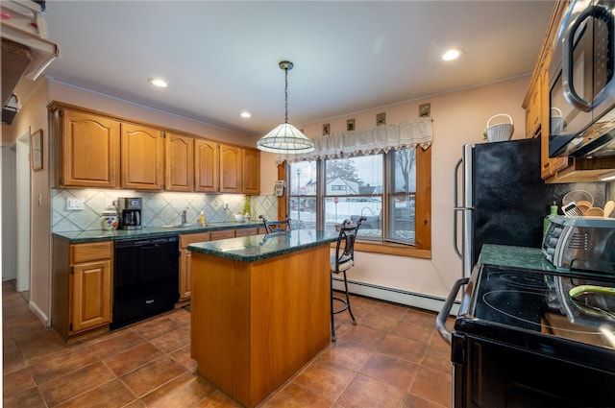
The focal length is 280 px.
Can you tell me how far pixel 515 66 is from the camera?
2.57 m

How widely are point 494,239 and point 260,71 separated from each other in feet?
8.22

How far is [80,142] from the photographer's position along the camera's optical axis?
274 centimetres

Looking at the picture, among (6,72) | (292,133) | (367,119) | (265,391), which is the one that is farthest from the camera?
(367,119)

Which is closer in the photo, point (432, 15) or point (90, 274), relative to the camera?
point (432, 15)

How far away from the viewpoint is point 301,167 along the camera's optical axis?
4.46 meters

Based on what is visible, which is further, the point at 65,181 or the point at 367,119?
the point at 367,119

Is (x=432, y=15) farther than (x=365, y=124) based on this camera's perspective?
No

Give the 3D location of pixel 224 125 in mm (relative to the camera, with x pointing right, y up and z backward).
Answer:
(-1297, 1230, -4426)

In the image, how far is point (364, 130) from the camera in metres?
3.69

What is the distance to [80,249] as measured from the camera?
97.3 inches

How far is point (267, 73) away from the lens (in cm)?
269

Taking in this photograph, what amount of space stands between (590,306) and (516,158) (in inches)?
61.5

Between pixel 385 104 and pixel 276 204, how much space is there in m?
2.26

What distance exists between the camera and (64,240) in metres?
2.52

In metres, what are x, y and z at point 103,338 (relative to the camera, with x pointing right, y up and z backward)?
(-1.85, -1.22, -2.58)

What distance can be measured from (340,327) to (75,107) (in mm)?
3313

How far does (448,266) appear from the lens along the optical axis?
3.09 meters

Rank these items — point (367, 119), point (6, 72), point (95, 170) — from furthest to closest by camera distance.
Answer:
1. point (367, 119)
2. point (95, 170)
3. point (6, 72)

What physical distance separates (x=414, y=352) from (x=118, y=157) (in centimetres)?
345

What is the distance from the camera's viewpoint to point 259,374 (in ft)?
5.81

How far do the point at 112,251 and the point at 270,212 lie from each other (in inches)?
95.5

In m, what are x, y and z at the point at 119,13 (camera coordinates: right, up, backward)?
(-1.26, 1.28, -1.91)
